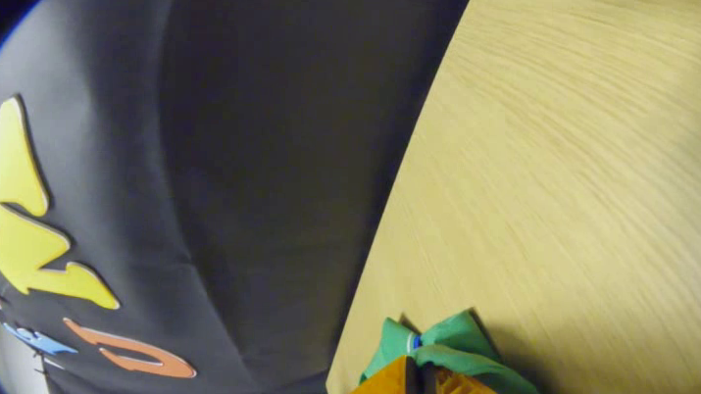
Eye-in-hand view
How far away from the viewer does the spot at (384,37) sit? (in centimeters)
That's 20.2 cm.
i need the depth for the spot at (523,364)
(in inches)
The depth is 4.1 in.
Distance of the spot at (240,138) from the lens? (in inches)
The camera is 9.3 in from the spot at (240,138).
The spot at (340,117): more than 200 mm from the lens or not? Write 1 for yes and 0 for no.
1
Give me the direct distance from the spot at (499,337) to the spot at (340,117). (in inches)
The distance is about 8.0 in.
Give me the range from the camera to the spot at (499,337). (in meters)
Around 0.122 m.
